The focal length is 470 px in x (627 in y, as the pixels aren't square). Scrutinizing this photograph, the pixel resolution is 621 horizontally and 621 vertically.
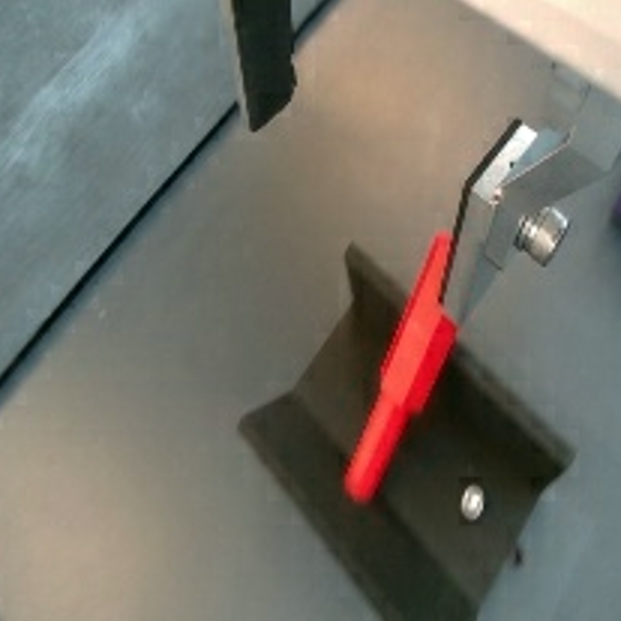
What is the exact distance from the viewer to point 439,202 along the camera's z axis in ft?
0.929

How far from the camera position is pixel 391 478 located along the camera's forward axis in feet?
0.762

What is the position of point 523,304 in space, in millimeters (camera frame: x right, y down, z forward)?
(118, -3, 253)

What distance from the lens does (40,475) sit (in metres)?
0.279

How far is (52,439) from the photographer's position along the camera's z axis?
0.284 metres

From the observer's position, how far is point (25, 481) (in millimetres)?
279

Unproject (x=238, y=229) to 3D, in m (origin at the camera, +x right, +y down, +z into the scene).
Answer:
(-0.046, -0.040, 0.306)

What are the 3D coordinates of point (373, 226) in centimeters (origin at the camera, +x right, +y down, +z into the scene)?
(3.9, -3.9, 28.7)

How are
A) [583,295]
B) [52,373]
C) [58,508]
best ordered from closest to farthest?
[583,295], [58,508], [52,373]

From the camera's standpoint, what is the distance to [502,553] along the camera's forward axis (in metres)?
0.213

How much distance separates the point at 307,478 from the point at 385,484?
4.2 centimetres

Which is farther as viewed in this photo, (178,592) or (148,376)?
(148,376)

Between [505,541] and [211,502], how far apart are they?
0.485 feet

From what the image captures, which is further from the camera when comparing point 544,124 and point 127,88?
point 127,88

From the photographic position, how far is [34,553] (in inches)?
10.42

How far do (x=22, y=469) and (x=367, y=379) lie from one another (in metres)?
0.206

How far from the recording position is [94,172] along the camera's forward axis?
30.4 cm

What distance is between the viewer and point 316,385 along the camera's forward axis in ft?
0.836

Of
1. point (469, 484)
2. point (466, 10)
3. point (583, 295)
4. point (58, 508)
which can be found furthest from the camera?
point (466, 10)

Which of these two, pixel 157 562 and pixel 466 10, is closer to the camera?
pixel 157 562

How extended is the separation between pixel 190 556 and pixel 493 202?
0.690ft

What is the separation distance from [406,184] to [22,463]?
26.3 cm

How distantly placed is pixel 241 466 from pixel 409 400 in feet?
0.343
